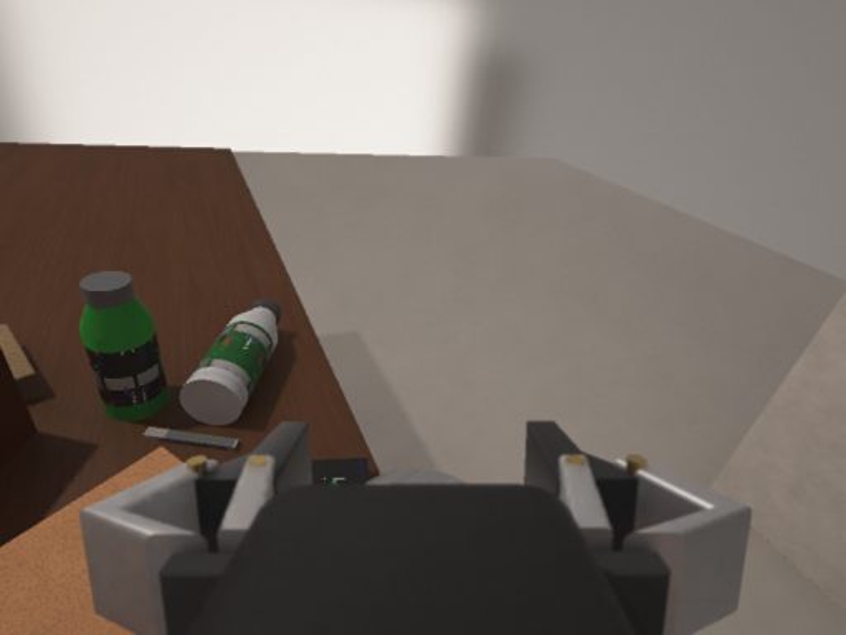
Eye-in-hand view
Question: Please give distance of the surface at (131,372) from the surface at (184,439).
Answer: 6.1 centimetres

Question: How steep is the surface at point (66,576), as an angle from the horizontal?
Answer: 0 deg

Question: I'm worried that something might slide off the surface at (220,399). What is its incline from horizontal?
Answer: 90 deg

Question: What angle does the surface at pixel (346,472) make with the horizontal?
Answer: 0 deg

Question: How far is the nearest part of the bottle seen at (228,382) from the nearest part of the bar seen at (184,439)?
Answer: 1.4 centimetres

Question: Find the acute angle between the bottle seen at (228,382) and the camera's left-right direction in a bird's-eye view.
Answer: 88 deg

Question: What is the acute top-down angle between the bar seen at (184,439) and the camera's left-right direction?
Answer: 4 deg

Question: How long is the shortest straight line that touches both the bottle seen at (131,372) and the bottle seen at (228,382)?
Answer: 2.2 centimetres

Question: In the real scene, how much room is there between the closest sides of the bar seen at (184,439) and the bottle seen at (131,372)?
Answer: 1.6 centimetres

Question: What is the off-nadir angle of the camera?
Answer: 58 deg

